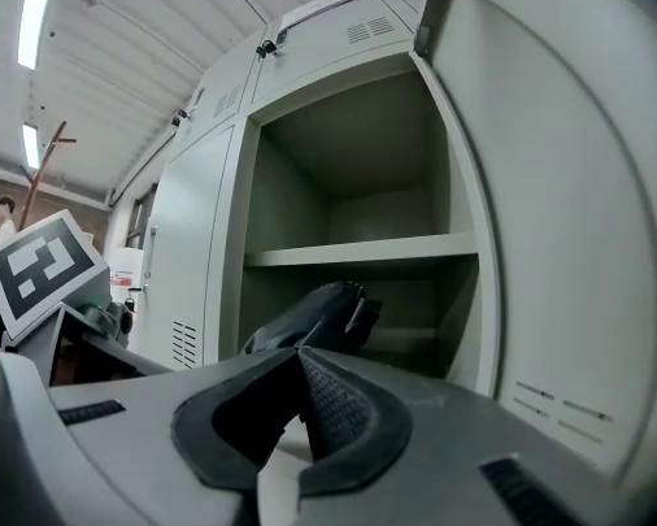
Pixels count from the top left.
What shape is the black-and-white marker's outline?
The marker is square.
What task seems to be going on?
The gripper seems to be putting a dark item into a locker or taking it out.
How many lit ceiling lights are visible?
Two lit ceiling lights are visible.
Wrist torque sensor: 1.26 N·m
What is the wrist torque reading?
The wrist torque reading is 1.26 N·m.
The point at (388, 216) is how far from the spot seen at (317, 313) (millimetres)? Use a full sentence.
The distance from the spot seen at (317, 313) to the point at (388, 216) is 469 millimeters.
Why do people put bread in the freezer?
Freezing bread keeps it from going moldy or stale as quickly.
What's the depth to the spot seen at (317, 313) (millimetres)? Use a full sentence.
As far as I can tell, the spot seen at (317, 313) is 154 millimeters from the camera.
